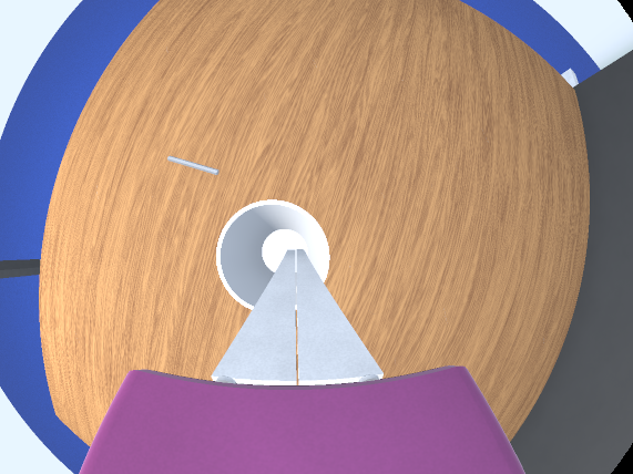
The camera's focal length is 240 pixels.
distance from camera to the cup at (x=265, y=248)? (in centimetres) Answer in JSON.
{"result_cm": 24.7}
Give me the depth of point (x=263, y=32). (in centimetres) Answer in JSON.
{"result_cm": 25.6}
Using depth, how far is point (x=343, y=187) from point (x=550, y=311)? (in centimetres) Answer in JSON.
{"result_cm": 41.3}
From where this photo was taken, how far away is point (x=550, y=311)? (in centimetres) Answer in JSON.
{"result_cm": 26.3}
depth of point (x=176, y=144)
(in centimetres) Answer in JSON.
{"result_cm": 24.9}
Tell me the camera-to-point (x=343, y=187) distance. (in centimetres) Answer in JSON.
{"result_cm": 25.5}
